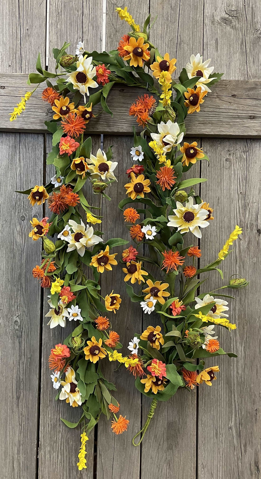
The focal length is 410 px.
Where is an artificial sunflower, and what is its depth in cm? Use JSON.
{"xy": [137, 52], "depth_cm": 80.6}
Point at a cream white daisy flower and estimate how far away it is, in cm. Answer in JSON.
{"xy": [83, 75], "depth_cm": 81.0}
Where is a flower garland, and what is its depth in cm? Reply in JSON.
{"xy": [150, 231], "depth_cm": 82.2}
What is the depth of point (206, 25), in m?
0.936
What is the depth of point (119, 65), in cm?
85.1
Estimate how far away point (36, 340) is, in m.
0.920
